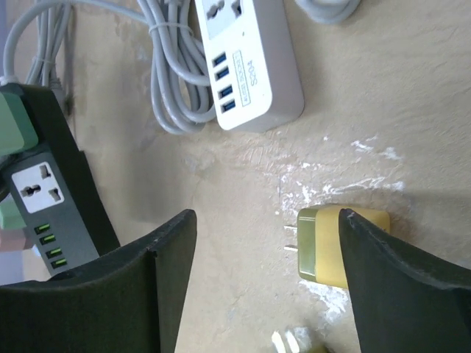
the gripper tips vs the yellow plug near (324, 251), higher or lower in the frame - higher
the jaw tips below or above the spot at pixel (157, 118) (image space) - below
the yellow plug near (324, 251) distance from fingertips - 41 mm
